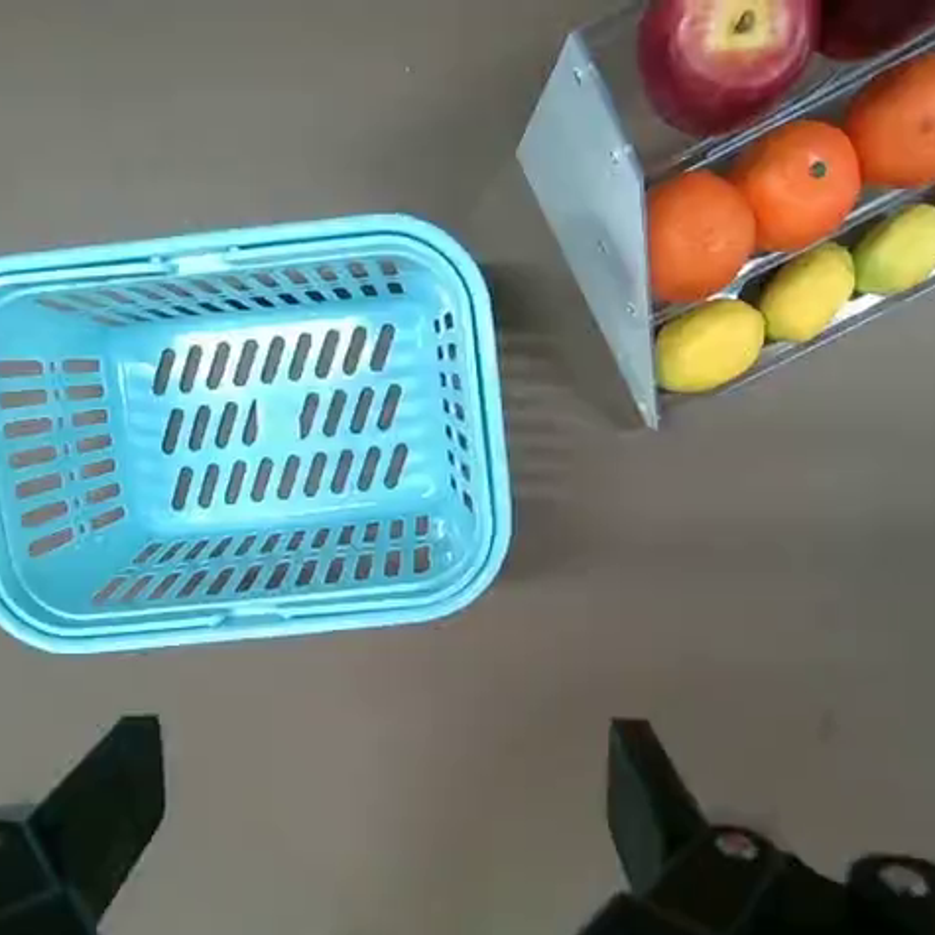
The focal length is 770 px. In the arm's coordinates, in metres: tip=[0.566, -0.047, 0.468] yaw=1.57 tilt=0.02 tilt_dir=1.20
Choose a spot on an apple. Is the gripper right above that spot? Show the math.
Apple: at (717, 60)
Going straight down, the gripper lands at: (421, 469)
Error right in the picture ≈ 0.133 m
Error up in the picture ≈ 0.208 m
Picture right, in the arm's axes = (cos(yaw), sin(yaw)) = (cos(1.57), sin(1.57)) = (0.001, 1.000)
Picture up, in the arm's axes = (-sin(yaw), cos(yaw)) = (-1.000, 0.001)
Move = error right * picture right + error up * picture up = 0.133 * (0.001, 1.000) + 0.208 * (-1.000, 0.001) = (-0.208, 0.133) m
Target = tip + move = (0.566, -0.047) + (-0.208, 0.133) = (0.358, 0.086) m
Length of the move = sqrt((-0.208)^2 + 0.133^2) = 0.247 m
Lined up (within 0.02 m)? 0.247 >= 0.02, so no
